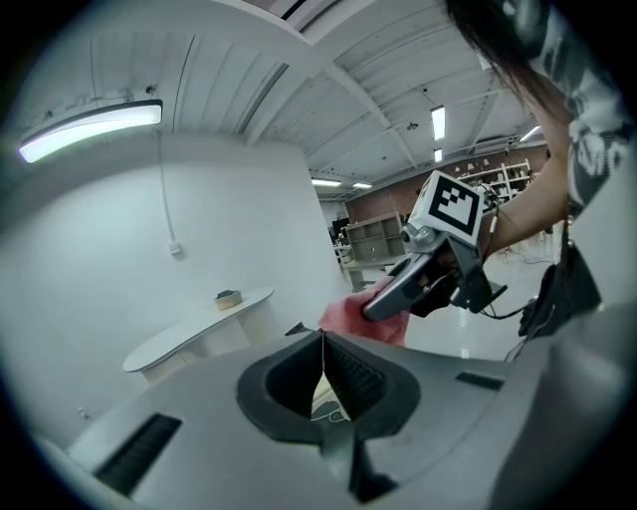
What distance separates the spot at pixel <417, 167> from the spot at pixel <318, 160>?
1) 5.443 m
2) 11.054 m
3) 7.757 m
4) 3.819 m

4

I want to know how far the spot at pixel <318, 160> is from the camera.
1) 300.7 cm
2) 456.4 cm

1

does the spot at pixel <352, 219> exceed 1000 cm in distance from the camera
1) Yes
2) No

2

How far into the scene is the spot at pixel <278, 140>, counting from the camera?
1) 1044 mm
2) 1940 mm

2

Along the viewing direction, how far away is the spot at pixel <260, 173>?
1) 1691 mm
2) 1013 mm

1

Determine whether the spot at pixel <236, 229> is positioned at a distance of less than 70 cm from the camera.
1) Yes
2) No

2

